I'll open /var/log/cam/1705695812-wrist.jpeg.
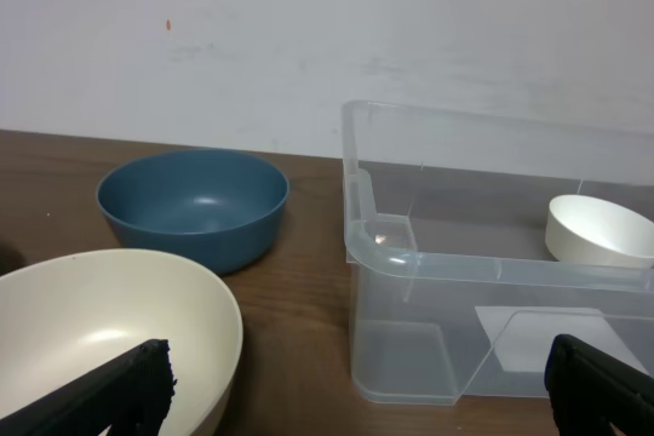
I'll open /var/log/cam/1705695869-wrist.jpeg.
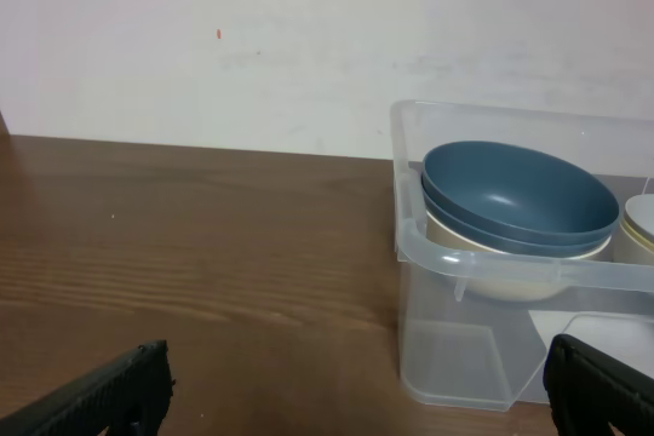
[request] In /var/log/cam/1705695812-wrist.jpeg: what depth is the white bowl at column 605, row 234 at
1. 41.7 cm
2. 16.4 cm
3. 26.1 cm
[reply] 1.
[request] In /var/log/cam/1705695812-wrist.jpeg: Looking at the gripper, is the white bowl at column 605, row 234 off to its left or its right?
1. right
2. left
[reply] 1.
